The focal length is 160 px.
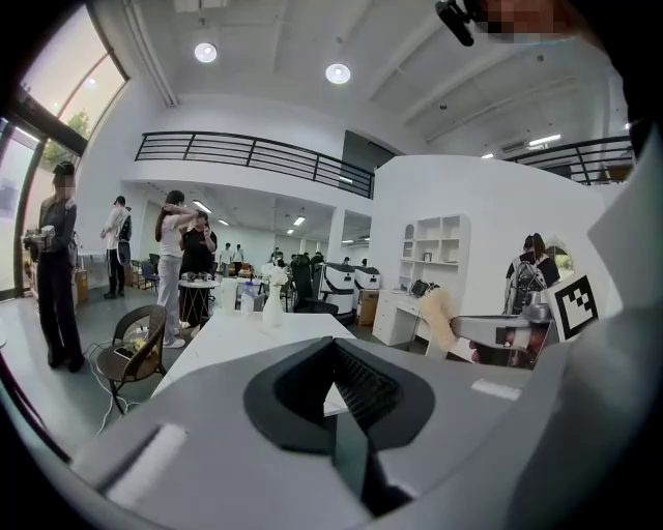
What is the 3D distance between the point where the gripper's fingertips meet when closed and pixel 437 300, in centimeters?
15.2

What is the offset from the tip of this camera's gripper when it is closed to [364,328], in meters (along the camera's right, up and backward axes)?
(0.580, -1.108, -2.429)

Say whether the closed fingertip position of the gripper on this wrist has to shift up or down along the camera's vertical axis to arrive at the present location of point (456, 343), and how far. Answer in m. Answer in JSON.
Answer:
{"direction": "down", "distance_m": 0.058}

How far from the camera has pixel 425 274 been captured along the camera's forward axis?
7.336 feet

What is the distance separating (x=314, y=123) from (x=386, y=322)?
4880 millimetres

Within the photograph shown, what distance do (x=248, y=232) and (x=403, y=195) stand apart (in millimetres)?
5225

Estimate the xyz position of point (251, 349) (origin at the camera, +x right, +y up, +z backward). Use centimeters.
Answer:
(-29.6, -33.1, -50.7)

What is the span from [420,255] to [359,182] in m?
2.633

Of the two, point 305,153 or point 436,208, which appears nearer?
point 436,208

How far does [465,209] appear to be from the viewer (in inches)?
67.55

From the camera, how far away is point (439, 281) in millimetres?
1980

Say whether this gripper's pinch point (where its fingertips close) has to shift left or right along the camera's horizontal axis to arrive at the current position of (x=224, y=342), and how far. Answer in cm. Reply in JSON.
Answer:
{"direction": "left", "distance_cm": 42.1}

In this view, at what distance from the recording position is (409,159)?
8.945 feet

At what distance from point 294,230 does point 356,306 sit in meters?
3.786

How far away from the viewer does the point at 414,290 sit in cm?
194.9

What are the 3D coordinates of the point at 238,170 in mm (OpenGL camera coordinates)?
(-1936, 1944, -2771)

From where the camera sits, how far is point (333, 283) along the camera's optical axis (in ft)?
8.435

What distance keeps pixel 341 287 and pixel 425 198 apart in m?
2.115

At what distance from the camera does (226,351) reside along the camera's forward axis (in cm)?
45.2

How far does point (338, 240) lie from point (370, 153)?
3005 millimetres

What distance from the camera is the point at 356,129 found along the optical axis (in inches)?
141.02

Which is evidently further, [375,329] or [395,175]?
[395,175]

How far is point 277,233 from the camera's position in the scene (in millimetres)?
5755

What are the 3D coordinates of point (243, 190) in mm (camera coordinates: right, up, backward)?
(-1883, 1549, -3006)

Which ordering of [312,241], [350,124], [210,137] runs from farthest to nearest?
[312,241] → [350,124] → [210,137]

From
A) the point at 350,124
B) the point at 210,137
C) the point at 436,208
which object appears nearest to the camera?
the point at 436,208
